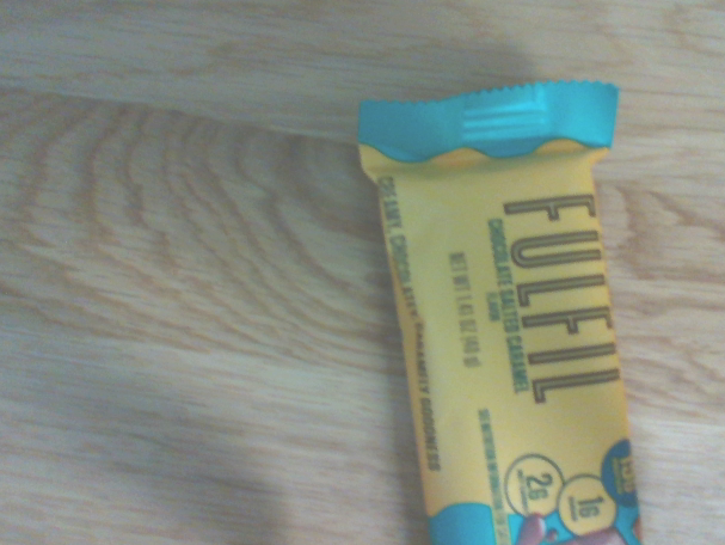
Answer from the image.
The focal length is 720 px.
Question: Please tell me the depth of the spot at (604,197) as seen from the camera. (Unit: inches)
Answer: Maybe 6.9 in.

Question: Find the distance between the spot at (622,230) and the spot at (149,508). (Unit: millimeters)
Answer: Estimated: 126 mm.

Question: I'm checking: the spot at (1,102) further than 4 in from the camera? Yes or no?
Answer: yes

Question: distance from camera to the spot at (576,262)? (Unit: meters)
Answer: 0.153 m from the camera.

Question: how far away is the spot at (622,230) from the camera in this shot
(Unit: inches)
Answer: Roughly 6.9 in.

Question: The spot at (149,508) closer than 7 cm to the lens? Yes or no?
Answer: no

